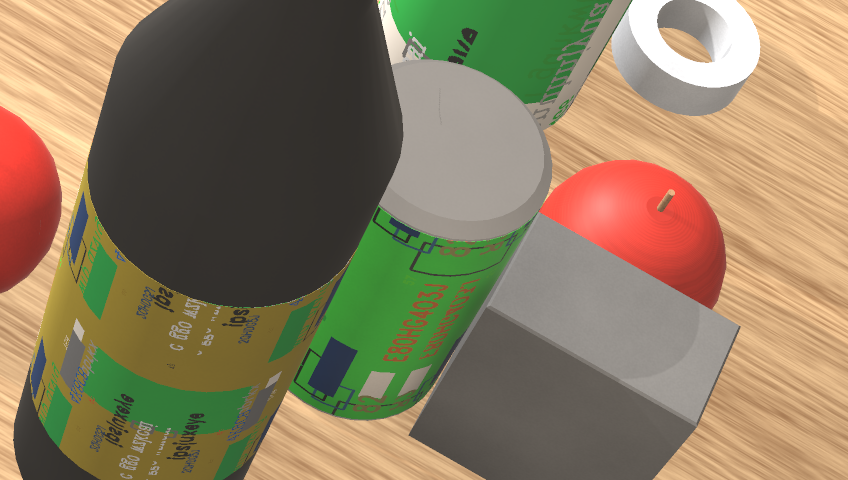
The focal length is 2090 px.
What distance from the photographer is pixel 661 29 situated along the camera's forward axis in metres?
0.847

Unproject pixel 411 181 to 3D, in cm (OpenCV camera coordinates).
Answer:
(-0.4, -1.7, 61.2)

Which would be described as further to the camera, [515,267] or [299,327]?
[515,267]

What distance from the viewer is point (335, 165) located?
1.660 ft

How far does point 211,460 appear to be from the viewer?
615 millimetres

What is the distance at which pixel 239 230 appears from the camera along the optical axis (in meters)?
0.509

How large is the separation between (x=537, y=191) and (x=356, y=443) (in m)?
0.126

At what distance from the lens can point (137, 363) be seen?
56.7 cm

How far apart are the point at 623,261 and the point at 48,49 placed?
0.230m

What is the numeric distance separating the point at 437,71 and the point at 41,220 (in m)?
0.134

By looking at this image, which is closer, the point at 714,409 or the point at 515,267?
the point at 515,267

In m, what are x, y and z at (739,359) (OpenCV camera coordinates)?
(0.116, 0.044, 0.768)

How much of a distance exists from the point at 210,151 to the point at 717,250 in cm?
26.9

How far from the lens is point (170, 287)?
534 millimetres

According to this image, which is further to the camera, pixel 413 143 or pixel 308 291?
pixel 413 143

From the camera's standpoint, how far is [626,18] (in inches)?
32.34

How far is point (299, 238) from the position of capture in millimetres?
515

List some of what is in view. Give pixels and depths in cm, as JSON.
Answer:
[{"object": "box", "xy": [575, 368], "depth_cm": 64.3}]
